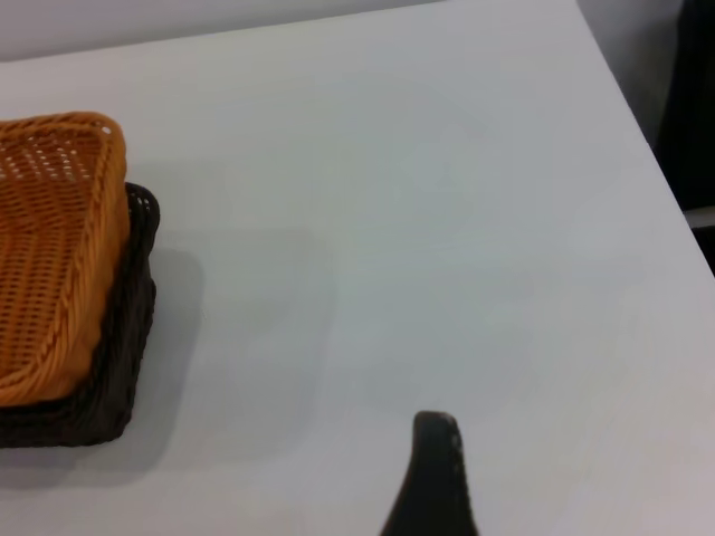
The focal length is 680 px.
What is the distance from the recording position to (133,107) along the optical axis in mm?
676

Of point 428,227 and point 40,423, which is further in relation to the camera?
point 428,227

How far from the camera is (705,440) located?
1.529ft

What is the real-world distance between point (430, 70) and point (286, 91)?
14.4cm

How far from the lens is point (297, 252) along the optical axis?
1.884 feet

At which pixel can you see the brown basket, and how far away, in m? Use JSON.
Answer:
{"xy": [50, 247], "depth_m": 0.537}

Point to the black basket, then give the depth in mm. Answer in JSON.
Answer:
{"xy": [113, 357], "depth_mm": 433}

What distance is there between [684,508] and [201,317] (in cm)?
37.1

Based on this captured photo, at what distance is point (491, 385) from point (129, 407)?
10.34 inches

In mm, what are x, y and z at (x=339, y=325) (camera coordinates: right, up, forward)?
(-10, -41, 535)

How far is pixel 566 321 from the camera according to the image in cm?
52.3

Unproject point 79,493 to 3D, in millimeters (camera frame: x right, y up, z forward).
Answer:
(-191, -154, 482)

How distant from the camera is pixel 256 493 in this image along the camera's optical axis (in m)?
0.472

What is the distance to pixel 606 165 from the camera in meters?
0.598

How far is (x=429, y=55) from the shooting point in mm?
688

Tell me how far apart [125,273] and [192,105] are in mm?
273

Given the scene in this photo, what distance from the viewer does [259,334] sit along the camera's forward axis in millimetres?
536

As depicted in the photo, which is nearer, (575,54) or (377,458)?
(377,458)
